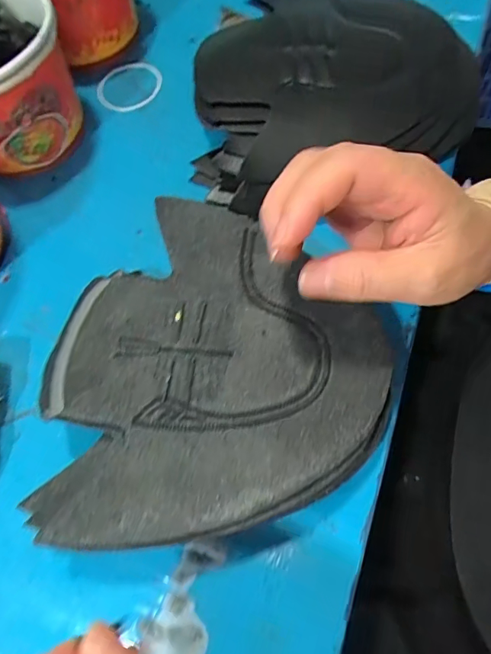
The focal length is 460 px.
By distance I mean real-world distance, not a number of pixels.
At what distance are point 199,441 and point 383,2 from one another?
349 millimetres

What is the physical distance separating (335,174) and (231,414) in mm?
131

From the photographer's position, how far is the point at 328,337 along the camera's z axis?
0.832ft

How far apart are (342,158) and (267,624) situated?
0.234 meters

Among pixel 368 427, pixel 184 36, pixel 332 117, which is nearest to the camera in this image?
pixel 368 427

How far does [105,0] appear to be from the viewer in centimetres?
36.1

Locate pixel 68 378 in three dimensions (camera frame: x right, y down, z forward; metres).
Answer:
(-0.098, 0.028, 0.252)

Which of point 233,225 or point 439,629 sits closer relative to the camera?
point 233,225

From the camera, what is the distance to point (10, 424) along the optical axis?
29.0cm

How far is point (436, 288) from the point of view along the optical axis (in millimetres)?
207

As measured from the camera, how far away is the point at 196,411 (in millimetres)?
244

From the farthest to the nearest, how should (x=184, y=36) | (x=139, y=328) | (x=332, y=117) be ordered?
1. (x=184, y=36)
2. (x=332, y=117)
3. (x=139, y=328)

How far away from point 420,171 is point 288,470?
0.152 meters

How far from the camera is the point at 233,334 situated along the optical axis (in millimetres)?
259

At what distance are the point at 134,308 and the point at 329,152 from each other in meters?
0.145

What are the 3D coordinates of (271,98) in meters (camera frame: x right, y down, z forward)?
(0.018, -0.158, 0.315)

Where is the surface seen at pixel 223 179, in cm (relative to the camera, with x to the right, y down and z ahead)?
(-1.6, -10.9, 33.5)

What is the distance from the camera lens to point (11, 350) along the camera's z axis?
309 millimetres

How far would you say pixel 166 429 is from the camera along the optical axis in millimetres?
241

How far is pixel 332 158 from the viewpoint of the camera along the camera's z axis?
0.599 feet

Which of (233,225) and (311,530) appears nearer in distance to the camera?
(311,530)

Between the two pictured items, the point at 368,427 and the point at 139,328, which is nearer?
the point at 368,427

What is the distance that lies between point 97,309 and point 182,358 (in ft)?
0.204
